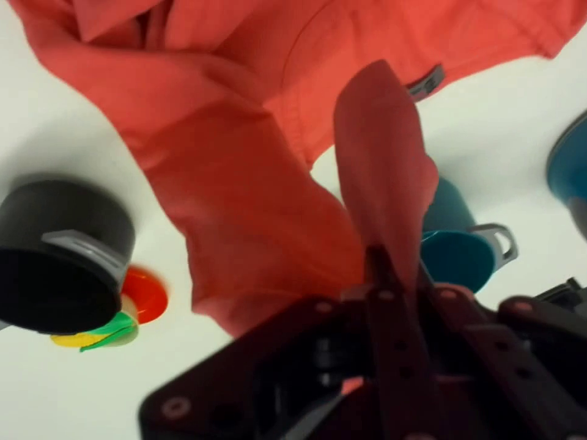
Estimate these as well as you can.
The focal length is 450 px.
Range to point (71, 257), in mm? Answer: 321 mm
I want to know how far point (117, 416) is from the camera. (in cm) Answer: 71.3 cm
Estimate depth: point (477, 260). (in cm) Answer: 36.6 cm
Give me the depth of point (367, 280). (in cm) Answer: 15.1 cm
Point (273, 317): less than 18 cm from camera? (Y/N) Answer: Y
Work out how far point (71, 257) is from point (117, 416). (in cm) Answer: 49.8 cm
